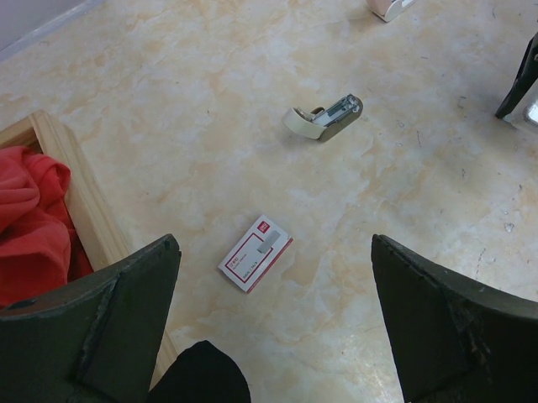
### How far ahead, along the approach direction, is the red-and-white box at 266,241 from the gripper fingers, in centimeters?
I'd say 9.5 cm.

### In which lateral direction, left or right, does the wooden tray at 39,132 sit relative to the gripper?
Left, that's it.

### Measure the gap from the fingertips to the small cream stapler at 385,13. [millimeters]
Around 353 mm to the small cream stapler at 385,13.

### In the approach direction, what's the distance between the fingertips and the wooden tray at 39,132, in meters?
About 0.189 m along the axis.

